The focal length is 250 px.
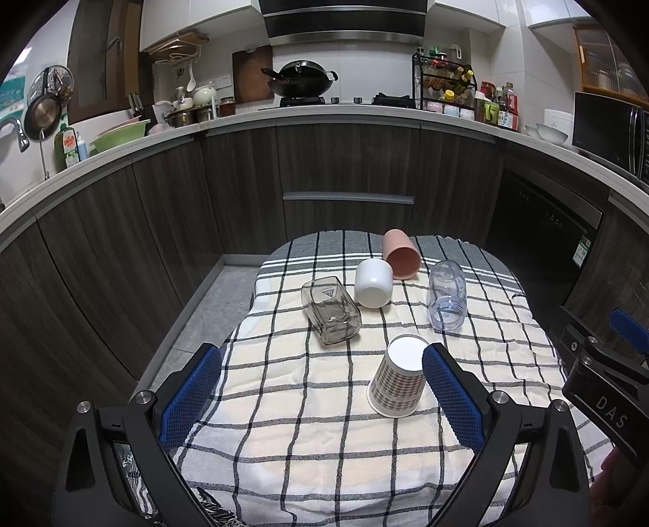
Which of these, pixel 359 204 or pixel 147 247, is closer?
pixel 147 247

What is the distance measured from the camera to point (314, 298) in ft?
1.408

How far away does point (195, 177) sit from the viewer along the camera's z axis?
97.7cm

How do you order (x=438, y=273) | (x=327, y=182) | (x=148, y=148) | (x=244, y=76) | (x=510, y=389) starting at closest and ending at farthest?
1. (x=510, y=389)
2. (x=438, y=273)
3. (x=148, y=148)
4. (x=327, y=182)
5. (x=244, y=76)

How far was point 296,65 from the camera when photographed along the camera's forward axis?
0.794 metres

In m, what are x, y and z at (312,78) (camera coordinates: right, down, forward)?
(-0.042, -0.902, 0.890)

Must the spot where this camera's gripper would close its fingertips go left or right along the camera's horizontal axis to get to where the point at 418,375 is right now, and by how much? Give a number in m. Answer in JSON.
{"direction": "right", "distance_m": 0.097}

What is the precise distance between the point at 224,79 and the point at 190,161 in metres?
0.814

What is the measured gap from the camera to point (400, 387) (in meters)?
0.231

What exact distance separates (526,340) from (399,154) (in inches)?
33.28

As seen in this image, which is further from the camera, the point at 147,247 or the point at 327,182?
the point at 327,182

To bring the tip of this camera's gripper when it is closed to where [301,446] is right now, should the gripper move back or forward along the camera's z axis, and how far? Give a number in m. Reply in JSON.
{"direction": "forward", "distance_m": 0.104}

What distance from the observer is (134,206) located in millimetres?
641

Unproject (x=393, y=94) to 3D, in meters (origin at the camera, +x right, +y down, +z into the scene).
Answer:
(0.435, -1.081, 1.163)

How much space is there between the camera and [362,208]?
1073 millimetres

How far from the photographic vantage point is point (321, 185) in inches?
40.79

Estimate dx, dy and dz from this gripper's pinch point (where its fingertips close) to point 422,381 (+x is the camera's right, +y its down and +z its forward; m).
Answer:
(0.106, 0.077, 0.098)

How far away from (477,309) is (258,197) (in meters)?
1.016

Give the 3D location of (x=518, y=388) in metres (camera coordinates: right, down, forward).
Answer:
(0.293, 0.169, 0.252)

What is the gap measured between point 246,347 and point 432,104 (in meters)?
1.331

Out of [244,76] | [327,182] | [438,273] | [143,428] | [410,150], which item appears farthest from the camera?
[244,76]

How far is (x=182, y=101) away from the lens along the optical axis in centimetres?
112.1

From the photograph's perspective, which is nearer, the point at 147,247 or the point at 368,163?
the point at 147,247

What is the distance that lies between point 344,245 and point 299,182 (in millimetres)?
581

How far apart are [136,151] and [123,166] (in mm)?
74

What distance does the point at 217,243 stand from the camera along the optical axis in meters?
1.257

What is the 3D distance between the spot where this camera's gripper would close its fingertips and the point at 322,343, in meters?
0.243
